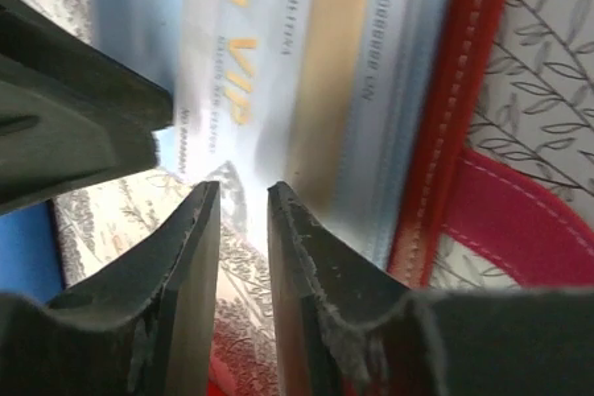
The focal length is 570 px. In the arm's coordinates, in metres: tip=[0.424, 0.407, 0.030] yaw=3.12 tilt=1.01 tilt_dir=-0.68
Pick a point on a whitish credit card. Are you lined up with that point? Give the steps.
Whitish credit card: at (262, 74)
Going straight down, the gripper lands at: (303, 168)
Error right in the image ≈ -0.008 m
Error up in the image ≈ 0.028 m
Image right, in the arm's axes = (cos(yaw), sin(yaw)) = (cos(3.12), sin(3.12)) = (-1.000, 0.022)
Image up, in the arm's axes = (-sin(yaw), cos(yaw)) = (-0.022, -1.000)
Move = error right × image right + error up × image up = -0.008 × (-1.000, 0.022) + 0.028 × (-0.022, -1.000) = (0.007, -0.028) m
Target = tip + move = (0.424, 0.407) + (0.007, -0.028) = (0.431, 0.379) m
Length of the move = √(0.007² + (-0.028)²) = 0.029 m
Lined up (within 0.02 m)? 0.029 ≥ 0.02, so no
